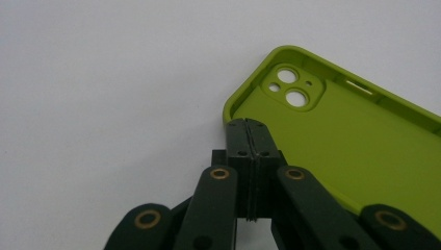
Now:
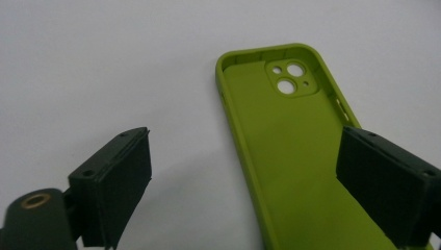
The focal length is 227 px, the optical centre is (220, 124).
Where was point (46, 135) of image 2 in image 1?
[196, 77]
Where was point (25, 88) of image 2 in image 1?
[171, 37]
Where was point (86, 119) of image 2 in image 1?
[230, 67]
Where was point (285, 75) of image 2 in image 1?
moved
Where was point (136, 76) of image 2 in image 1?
[268, 36]
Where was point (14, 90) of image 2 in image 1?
[161, 38]
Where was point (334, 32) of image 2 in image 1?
out of view
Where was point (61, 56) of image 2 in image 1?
[197, 15]
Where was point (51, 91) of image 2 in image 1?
[193, 41]
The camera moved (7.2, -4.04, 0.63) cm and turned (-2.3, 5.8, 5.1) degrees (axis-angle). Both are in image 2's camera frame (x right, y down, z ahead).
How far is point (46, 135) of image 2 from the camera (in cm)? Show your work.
Same point in image 1: (196, 77)
Lens distortion: small
Corrected for the turn = (196, 77) rotated by (2.3, -5.8, -5.1) degrees = (167, 70)
Parallax in x = 167 - 46 = 121 px
Pixels from centre = 167 - 220 = -53 px
Depth = (focal length × move right - pixels from centre × move ahead) / parallax = (227 × 7.2 - (-53) × 0.63) / 121 = (1634.4 - (-33.39)) / 121 = 1667.79 / 121 = 13.8 cm
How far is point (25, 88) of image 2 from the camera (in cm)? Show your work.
Same point in image 1: (171, 37)
Lens distortion: small
Corrected for the turn = (171, 37) rotated by (2.3, -5.8, -5.1) degrees = (137, 30)
Parallax in x = 137 - 25 = 112 px
Pixels from centre = 137 - 220 = -83 px
Depth = (focal length × move right - pixels from centre × move ahead) / parallax = (227 × 7.2 - (-83) × 0.63) / 112 = (1634.4 - (-52.29)) / 112 = 1686.69 / 112 = 15.1 cm
